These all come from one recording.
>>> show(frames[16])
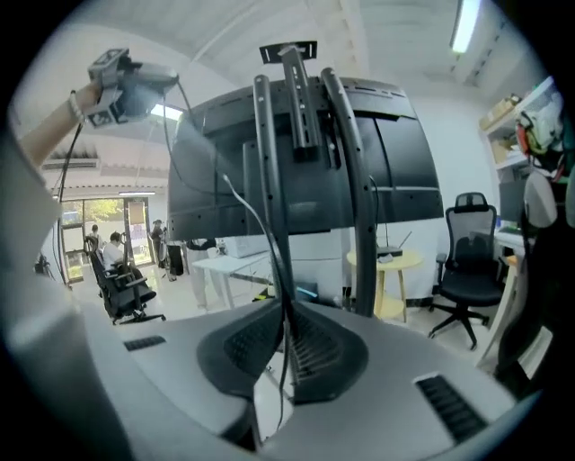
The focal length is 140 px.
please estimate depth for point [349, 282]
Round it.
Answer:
approx. 128 centimetres
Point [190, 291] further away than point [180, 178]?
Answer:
yes
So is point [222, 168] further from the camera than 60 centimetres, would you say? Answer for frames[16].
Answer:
no
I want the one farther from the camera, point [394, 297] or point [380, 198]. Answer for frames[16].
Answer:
point [394, 297]
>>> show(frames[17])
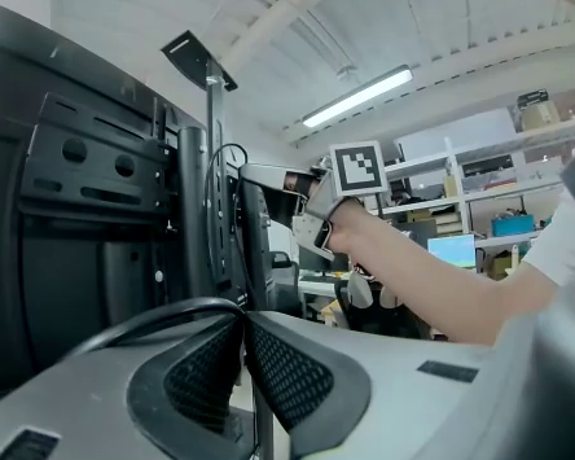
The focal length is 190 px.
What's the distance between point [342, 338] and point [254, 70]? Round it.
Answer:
approx. 232 centimetres
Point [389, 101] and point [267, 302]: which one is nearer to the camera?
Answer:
point [267, 302]
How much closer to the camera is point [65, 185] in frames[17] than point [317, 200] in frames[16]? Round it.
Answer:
26 centimetres
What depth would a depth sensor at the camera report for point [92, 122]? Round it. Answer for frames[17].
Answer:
approx. 14 centimetres
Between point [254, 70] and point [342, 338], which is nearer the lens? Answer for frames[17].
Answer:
point [342, 338]
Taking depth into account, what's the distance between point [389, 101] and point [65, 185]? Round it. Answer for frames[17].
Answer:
approx. 353 centimetres
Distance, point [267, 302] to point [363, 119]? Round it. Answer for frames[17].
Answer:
approx. 325 centimetres
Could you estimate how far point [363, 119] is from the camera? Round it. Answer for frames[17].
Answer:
approx. 281 centimetres
